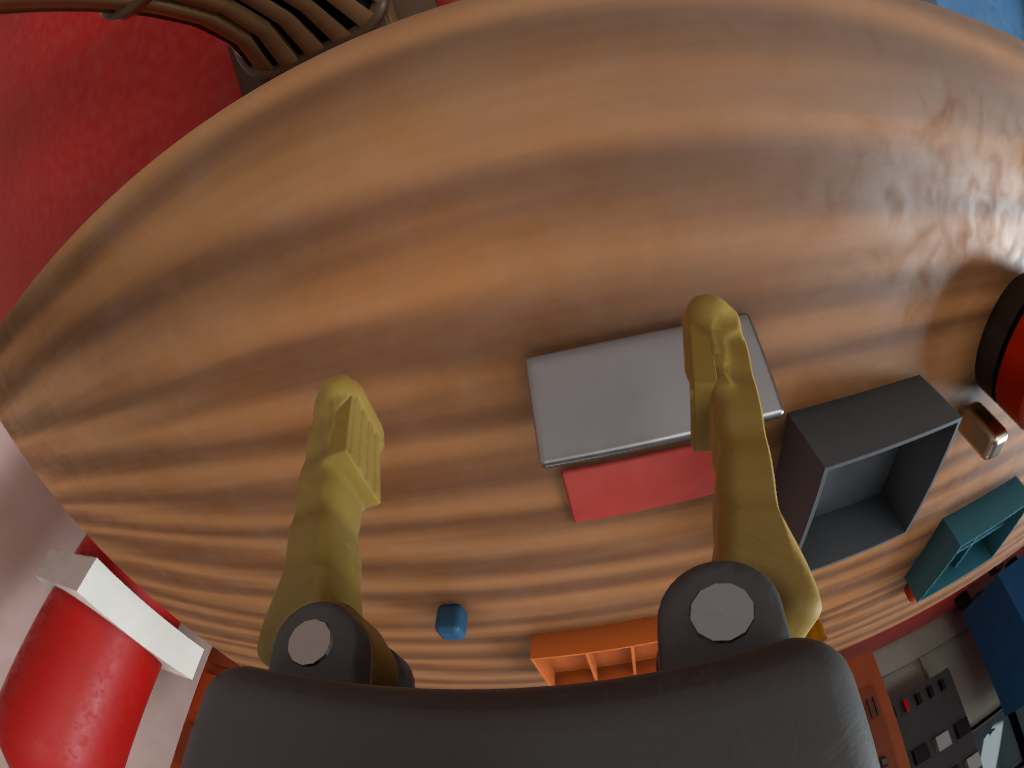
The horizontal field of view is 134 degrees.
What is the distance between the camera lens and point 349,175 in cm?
16.6

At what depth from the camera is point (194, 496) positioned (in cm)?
29.3

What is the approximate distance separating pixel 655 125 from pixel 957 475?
45.6 centimetres

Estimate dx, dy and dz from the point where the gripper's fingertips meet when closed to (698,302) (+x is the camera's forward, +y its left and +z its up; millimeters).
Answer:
(-24, -49, 19)

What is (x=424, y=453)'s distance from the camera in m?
0.252

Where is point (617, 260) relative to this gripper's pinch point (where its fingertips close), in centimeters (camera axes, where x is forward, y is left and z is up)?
(5.0, -4.4, 5.1)

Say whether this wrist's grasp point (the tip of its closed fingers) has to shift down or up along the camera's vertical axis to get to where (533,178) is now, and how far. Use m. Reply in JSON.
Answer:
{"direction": "up", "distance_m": 0.081}

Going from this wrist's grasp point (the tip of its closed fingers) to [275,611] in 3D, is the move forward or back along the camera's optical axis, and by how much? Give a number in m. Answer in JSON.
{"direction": "back", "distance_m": 0.068}

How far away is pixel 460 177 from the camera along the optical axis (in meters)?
0.168

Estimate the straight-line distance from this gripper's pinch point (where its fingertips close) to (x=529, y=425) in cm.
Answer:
10.6

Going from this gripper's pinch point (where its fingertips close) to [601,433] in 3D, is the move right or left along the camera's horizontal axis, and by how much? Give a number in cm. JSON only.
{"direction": "right", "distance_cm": 3.6}

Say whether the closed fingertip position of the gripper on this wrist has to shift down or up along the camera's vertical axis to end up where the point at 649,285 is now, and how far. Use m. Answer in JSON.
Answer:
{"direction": "up", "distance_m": 0.042}

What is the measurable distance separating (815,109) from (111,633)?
1.582m

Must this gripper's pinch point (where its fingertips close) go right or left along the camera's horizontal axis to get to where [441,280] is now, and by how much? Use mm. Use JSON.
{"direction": "left", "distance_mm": 35}

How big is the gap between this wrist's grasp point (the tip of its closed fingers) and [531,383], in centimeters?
6.8

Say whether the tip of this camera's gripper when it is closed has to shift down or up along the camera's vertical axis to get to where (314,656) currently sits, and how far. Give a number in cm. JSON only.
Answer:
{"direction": "down", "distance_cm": 4.8}

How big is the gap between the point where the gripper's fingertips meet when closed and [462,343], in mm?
82

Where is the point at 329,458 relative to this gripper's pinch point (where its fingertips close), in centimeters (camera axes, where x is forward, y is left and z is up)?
(-3.1, 5.0, -2.3)

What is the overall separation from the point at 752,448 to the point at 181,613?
0.754 metres

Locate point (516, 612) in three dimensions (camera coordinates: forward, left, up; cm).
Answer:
(35.8, -0.4, -20.6)
